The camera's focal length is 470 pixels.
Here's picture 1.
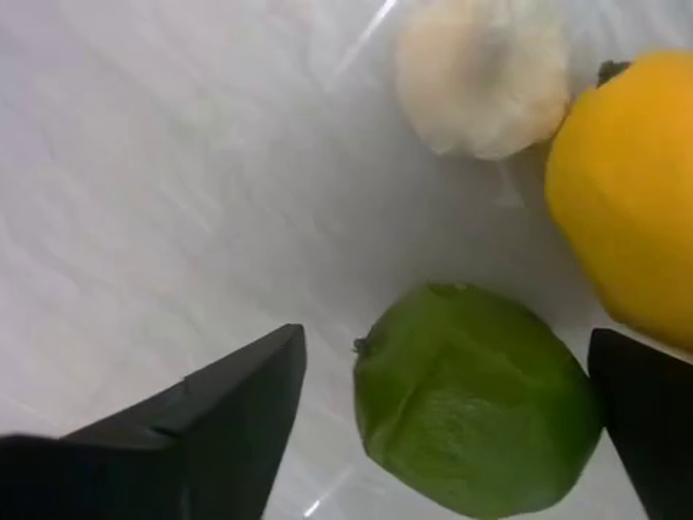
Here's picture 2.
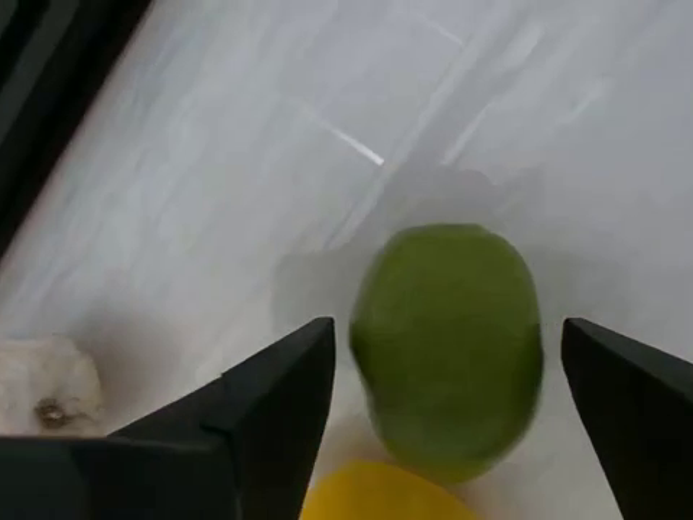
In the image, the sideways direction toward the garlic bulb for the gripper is left.
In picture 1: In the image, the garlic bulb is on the right.
